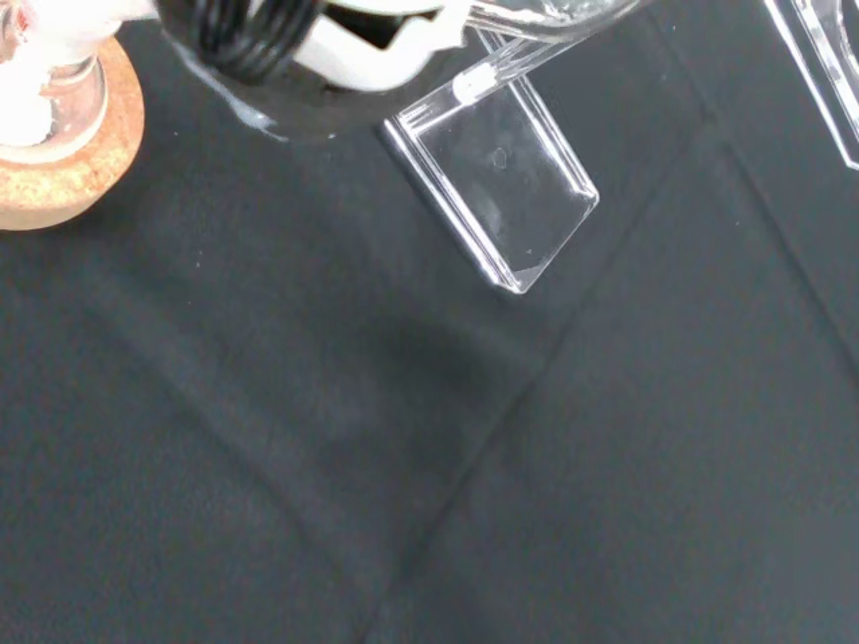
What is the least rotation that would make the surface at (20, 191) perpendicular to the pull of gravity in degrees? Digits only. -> 4
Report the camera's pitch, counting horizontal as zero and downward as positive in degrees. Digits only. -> 51
